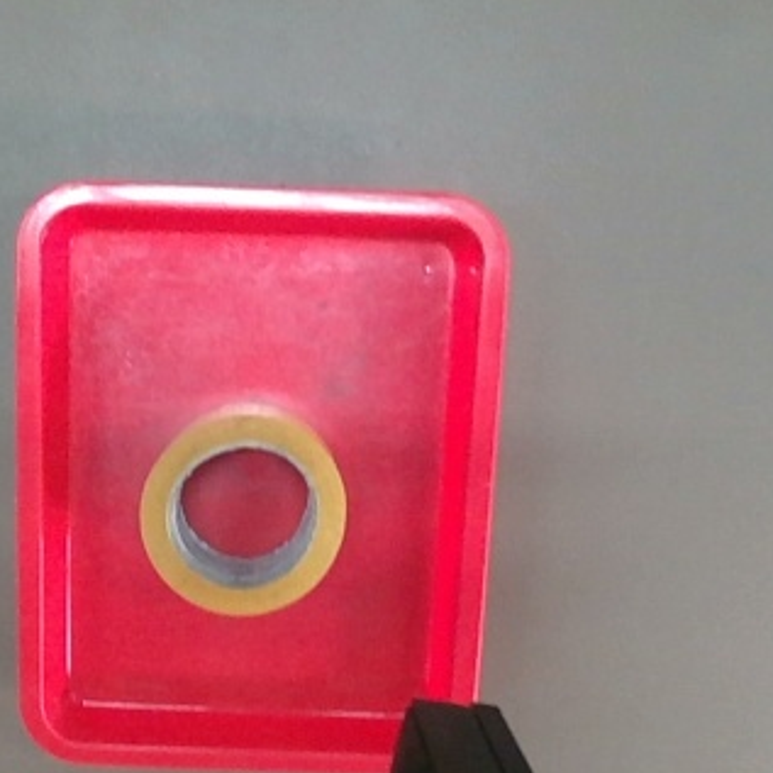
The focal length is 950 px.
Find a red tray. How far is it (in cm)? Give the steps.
Position in the image: (257, 374)
Edges: (247, 767), (265, 191)
Size in the image = √((265 - 247)² + (767 - 191)²) = 576 px
Actual size ≈ 33.2 cm
Depth = focal length × actual size / size in the image = 950 × 33.2 / 576 = 54.8 cm
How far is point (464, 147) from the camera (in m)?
0.527
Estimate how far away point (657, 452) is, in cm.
55.1
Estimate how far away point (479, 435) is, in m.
0.525
